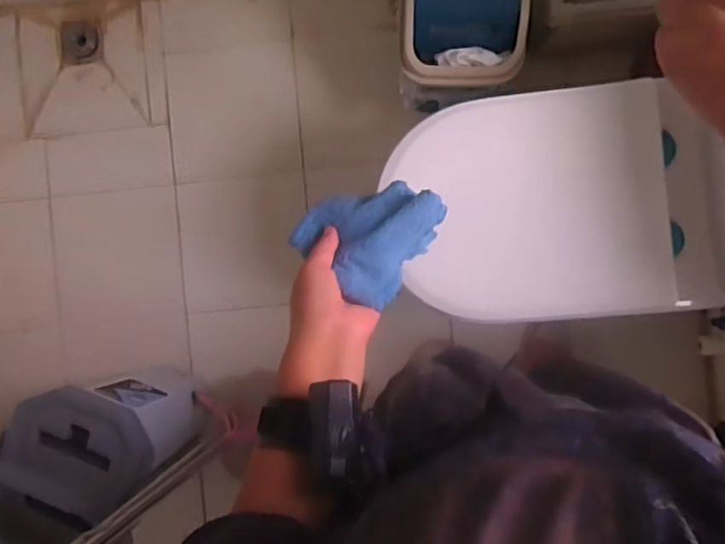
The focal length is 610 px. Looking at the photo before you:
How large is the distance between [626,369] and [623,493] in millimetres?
1158

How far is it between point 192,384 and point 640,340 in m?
0.99

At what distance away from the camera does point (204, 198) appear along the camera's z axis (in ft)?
4.63

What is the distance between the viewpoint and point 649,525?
24.3cm

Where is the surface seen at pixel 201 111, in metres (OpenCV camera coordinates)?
(-0.376, -0.376, 1.423)

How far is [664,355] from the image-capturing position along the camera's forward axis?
51.18 inches

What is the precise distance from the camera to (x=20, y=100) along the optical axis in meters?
1.41

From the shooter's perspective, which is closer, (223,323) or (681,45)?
(681,45)

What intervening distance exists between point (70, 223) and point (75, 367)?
1.079 ft

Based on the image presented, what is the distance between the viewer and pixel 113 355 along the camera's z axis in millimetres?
1361

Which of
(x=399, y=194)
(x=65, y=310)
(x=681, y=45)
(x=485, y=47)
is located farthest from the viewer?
(x=65, y=310)

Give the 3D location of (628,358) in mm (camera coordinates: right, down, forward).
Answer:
(573, 187, 1314)

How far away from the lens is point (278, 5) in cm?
141.2

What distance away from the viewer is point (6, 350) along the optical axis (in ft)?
4.90

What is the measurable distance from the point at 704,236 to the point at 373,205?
0.65 meters

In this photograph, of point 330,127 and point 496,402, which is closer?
point 496,402

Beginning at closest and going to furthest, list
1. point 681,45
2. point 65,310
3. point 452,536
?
point 452,536
point 681,45
point 65,310

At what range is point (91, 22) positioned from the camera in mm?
1419

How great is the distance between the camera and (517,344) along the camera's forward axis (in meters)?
1.35

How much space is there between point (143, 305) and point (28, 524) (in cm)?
53.0

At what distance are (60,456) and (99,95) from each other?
834mm

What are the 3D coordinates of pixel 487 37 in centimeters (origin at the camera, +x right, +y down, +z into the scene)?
(21.5, -40.3, 104.7)

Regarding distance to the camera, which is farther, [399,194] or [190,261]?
[190,261]
